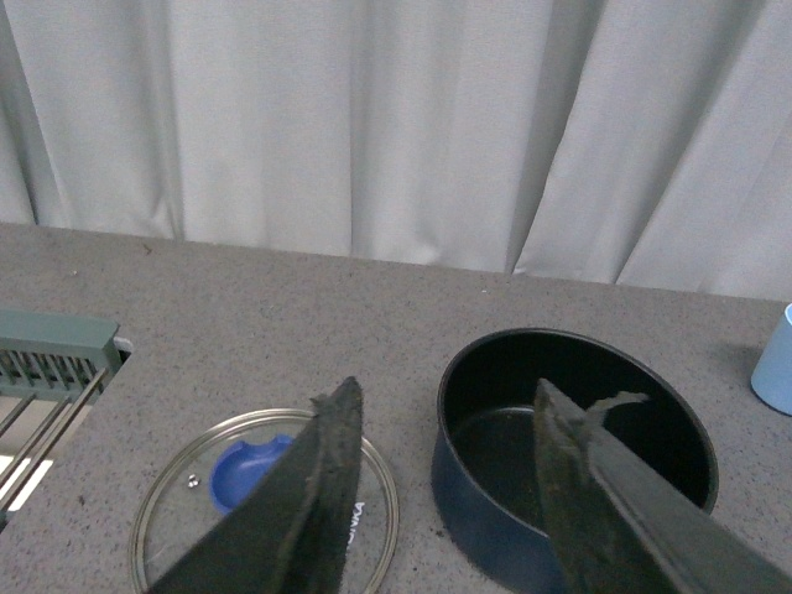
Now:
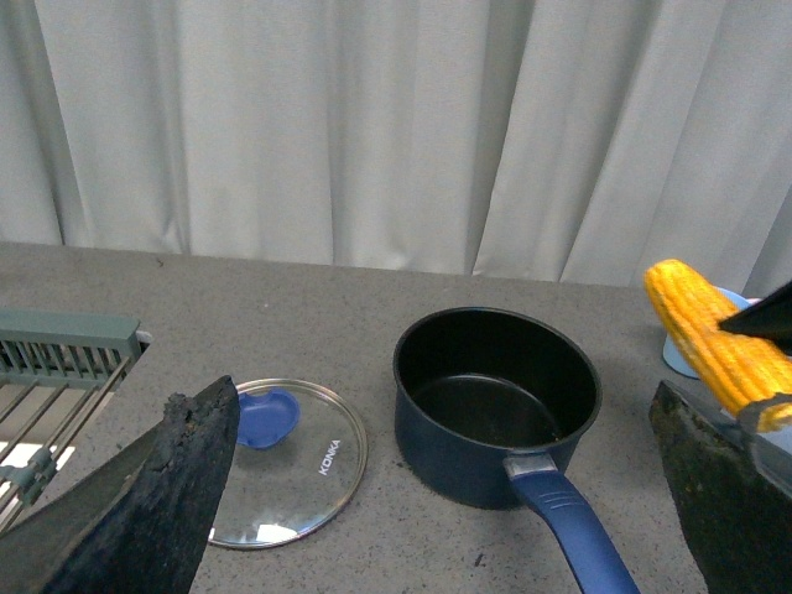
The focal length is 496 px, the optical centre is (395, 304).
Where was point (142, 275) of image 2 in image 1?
[126, 265]
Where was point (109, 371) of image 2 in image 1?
[84, 382]
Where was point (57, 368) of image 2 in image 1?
[21, 375]
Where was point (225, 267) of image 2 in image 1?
[224, 258]
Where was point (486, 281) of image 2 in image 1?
[531, 282]
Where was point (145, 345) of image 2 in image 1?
[125, 355]
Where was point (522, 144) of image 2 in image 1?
[591, 118]
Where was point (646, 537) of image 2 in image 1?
out of view
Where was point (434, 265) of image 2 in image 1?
[470, 261]
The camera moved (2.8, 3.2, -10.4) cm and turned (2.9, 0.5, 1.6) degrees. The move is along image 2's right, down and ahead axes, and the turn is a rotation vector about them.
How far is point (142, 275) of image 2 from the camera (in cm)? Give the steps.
Match in image 1: (126, 265)
Lens distortion: small
Without the rotation = (126, 265) rotated by (-2.9, -0.5, -1.6) degrees = (120, 298)
Parallax in y = 298 − 275 = 23 px
Pixels from centre = 298 − 304 = -6 px
Depth = (focal length × move down − pixels from centre × move ahead) ÷ parallax = (496 × 3.2 − (-6) × (-10.4)) ÷ 23 = (1587.2 − 62.4) ÷ 23 = 1524.8 ÷ 23 = 66.3 cm
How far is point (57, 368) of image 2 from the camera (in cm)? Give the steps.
Match in image 1: (21, 375)
Lens distortion: small
Without the rotation = (21, 375) rotated by (-2.9, -0.5, -1.6) degrees = (13, 412)
Parallax in x = 13 − 57 = -44 px
Pixels from centre = 13 − 395 = -382 px
Depth = (focal length × move right − pixels from centre × move ahead) ÷ parallax = (496 × 2.8 − (-382) × (-10.4)) ÷ (-44) = (1388.8 − 3972.8) ÷ (-44) = -2584 ÷ (-44) = 58.7 cm
